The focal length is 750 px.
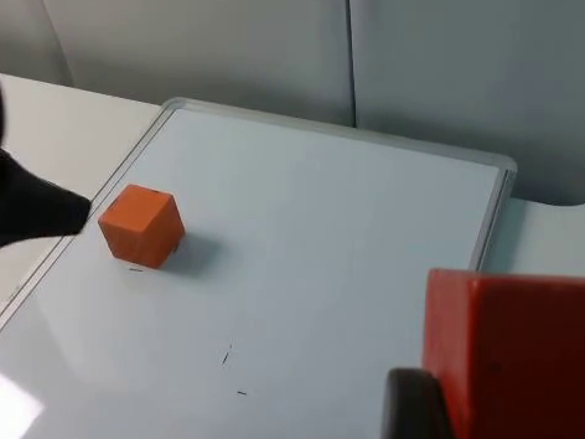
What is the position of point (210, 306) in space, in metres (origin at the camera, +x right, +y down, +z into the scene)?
(-0.072, 0.076, 0.659)

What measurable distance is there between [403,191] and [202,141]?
0.229 metres

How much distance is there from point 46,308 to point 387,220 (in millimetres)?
320

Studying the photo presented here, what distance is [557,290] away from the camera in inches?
3.82

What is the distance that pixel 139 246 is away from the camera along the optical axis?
672mm

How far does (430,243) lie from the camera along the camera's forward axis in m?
0.687

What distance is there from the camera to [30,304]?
0.685m

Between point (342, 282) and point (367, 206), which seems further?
point (367, 206)

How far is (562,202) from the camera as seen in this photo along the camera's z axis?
789mm

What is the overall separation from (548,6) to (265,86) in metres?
0.327

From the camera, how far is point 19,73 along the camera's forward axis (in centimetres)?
103.9

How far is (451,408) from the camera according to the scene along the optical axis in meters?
0.105

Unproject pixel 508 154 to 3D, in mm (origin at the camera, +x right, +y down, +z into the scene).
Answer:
(222, -67, 775)

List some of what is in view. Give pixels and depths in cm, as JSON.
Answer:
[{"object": "orange cube", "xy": [141, 225], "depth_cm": 66.3}, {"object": "red cube", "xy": [579, 378], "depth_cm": 9.6}, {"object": "grey partition wall", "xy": [505, 26], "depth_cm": 67.3}]

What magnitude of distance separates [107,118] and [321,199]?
299 mm

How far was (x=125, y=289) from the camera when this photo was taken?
684mm

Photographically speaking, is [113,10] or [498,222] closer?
[498,222]

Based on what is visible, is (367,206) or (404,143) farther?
(404,143)
